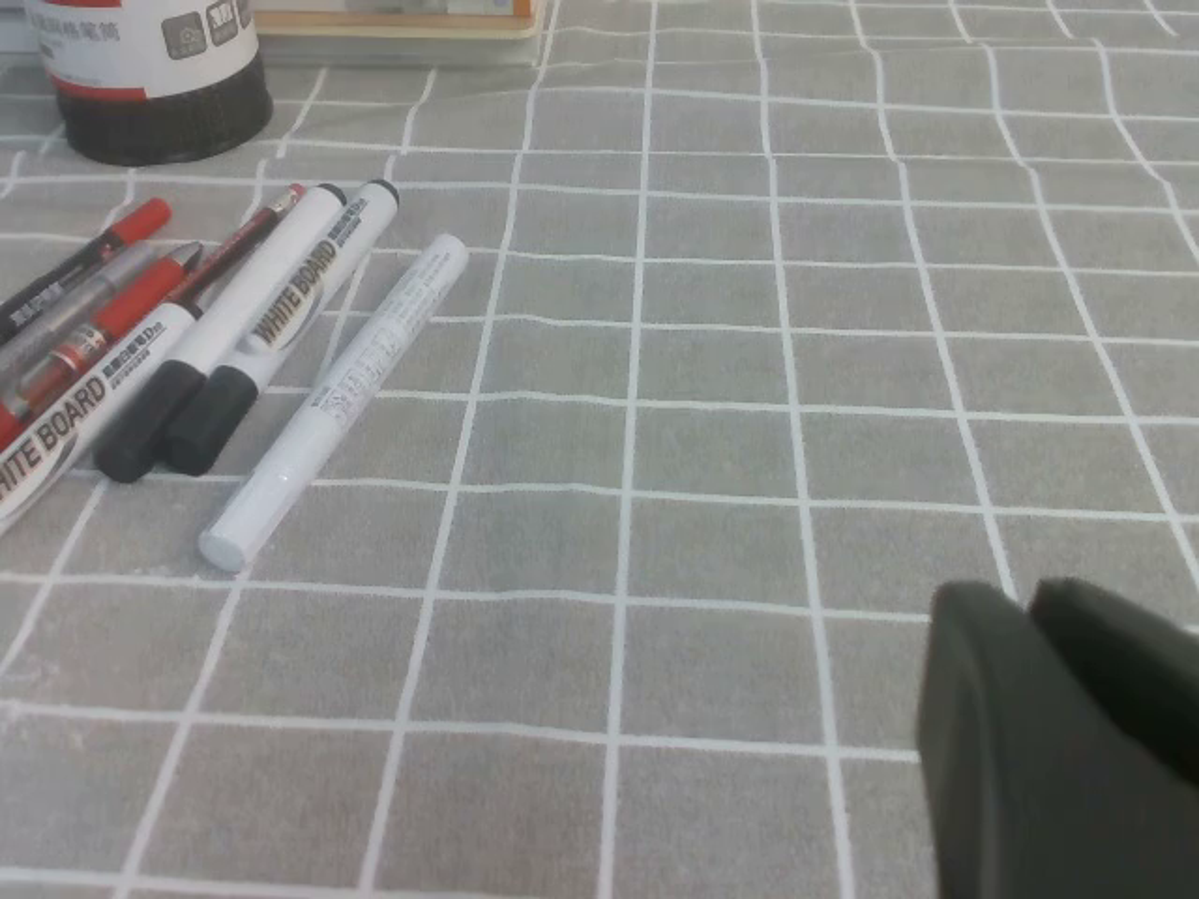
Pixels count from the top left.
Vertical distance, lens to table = 21.9 cm.
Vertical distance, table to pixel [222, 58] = 3.4 cm.
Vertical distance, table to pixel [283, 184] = 0.0 cm.
